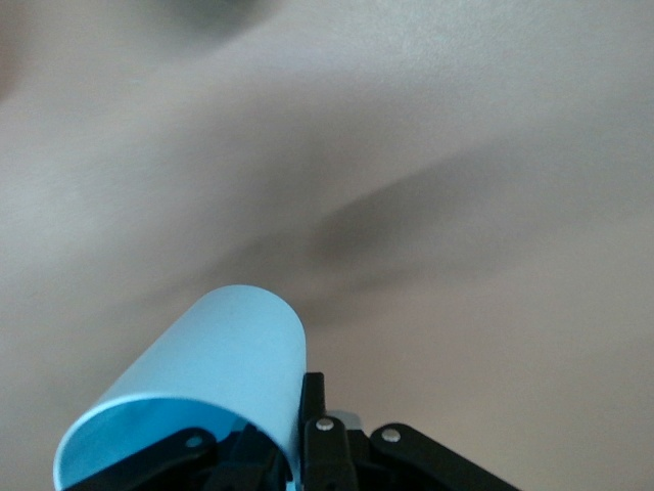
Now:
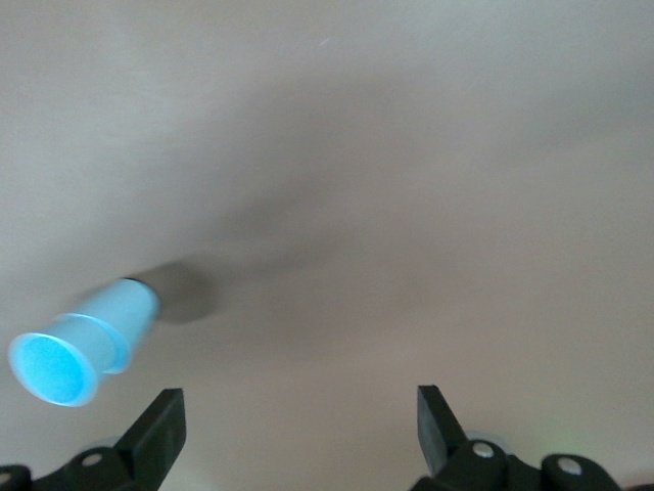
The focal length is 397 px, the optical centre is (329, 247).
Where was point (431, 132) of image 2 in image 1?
[99, 366]
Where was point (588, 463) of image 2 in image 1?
on the gripper
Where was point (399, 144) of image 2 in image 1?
[70, 378]
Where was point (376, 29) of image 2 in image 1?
out of view
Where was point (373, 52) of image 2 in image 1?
[2, 294]
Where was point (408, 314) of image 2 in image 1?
out of view
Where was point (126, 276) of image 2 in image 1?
out of view
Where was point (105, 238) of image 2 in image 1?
out of view
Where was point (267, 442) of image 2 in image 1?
out of view
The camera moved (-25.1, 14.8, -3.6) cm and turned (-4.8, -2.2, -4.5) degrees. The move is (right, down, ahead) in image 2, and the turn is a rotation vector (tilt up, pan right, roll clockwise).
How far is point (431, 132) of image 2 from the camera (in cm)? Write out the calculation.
In image 1: (99, 366)
Lens distortion: small
With the camera's turn undone = (99, 366) rotated by (4.8, 2.2, 4.5) degrees = (116, 312)
Disparity in x = 116 - 431 = -315 px
Pixels from centre = 116 - 329 = -213 px
Depth = (focal length * move right - pixels from centre * move ahead) / disparity = (397 * (-25.1) - (-213) * (-3.6)) / (-315) = (-9964.7 - 766.8) / (-315) = -10731.5 / (-315) = 34.1 cm
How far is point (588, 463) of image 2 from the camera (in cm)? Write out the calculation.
In image 1: it moves with the camera, so can't triangulate
Depth ~ 9.4 cm
